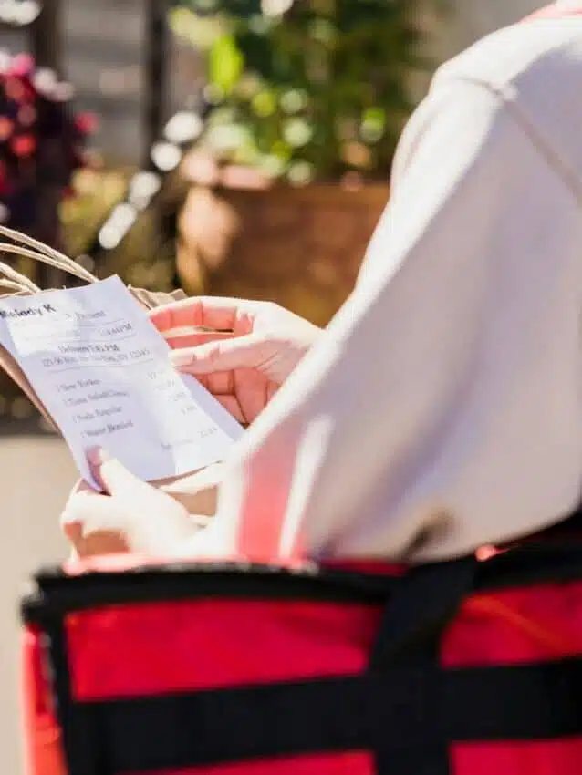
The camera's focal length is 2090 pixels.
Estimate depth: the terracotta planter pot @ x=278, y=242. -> 4405 mm.
